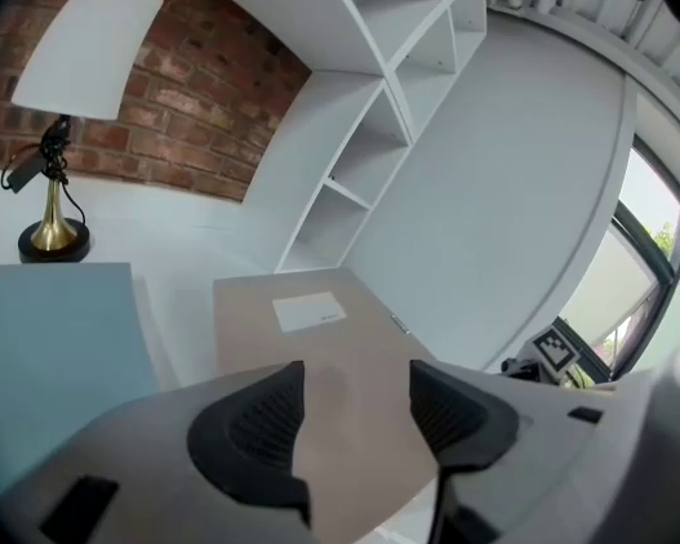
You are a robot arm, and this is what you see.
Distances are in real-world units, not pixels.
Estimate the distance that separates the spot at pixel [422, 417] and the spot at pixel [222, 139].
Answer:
64.7 centimeters
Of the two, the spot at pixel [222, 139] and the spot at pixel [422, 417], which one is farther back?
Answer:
the spot at pixel [222, 139]
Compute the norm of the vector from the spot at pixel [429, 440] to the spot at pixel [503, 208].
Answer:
98.4 centimeters
